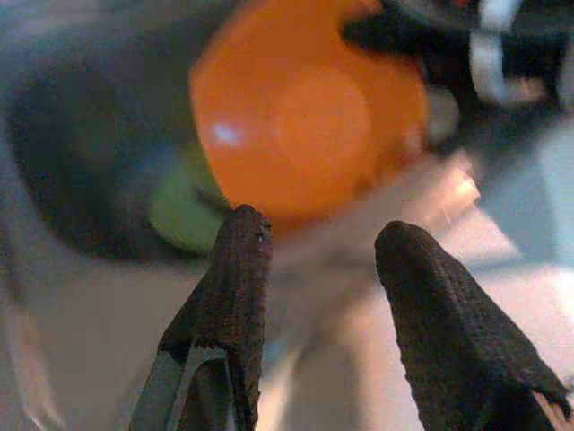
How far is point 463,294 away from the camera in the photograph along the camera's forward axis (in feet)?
0.218

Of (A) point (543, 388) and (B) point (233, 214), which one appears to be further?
(B) point (233, 214)

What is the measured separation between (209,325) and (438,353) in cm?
4.1

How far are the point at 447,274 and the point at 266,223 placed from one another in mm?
45

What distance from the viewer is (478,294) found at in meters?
0.067

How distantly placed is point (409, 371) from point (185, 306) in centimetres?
5.1

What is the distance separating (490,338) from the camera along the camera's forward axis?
5.9cm

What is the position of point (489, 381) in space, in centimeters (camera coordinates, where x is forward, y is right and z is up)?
(5.5, 3.0, -2.5)

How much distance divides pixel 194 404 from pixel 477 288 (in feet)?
0.179

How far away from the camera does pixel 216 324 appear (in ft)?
0.205

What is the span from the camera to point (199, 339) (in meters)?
0.061

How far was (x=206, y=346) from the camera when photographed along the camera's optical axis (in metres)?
0.060

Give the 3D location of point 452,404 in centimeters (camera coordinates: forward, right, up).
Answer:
(6.1, 2.8, -3.2)

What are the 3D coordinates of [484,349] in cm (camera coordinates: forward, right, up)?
(5.8, 3.1, -2.2)

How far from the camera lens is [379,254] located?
10.2cm

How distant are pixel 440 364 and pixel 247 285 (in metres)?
0.038

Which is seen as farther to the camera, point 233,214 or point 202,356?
point 233,214

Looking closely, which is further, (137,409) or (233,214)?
(233,214)

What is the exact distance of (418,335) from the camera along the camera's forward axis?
0.239 feet

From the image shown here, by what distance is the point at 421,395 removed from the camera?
0.237 ft

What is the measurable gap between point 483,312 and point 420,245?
0.021 m
